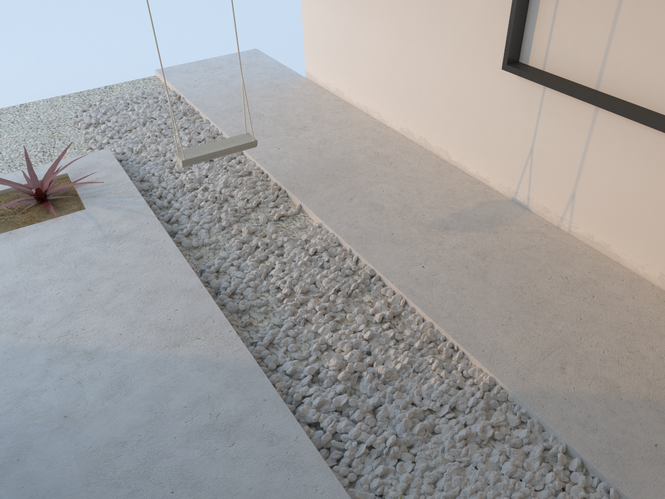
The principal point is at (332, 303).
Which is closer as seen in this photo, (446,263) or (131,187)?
(446,263)

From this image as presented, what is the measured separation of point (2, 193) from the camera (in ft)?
12.0

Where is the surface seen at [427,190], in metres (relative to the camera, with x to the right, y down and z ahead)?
(0.60, -0.71, 3.61)

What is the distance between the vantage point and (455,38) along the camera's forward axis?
11.2 ft

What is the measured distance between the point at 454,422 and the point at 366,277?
3.24ft

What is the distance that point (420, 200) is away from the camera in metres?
3.51

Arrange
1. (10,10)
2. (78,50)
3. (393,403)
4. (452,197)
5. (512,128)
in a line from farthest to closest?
(10,10) > (78,50) > (452,197) > (512,128) > (393,403)

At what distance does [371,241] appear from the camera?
10.5 feet

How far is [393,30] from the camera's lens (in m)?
3.88

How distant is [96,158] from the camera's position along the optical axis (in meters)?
3.97

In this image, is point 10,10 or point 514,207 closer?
point 514,207

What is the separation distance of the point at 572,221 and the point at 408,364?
1.37 meters

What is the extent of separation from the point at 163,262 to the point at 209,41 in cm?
666

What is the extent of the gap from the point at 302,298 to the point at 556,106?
164cm

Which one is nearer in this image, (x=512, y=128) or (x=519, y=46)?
(x=519, y=46)

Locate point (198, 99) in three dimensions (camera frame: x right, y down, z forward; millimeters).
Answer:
(-1143, -1737, 4885)

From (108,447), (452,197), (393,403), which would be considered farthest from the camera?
(452,197)

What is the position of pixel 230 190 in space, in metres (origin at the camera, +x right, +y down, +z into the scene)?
(-0.67, -0.74, 3.74)

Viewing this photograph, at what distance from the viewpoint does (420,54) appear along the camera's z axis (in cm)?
373

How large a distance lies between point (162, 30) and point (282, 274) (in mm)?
7642

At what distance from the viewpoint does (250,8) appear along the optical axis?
987 cm

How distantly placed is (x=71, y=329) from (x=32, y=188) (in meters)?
1.41

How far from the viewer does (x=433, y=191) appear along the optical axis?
141 inches
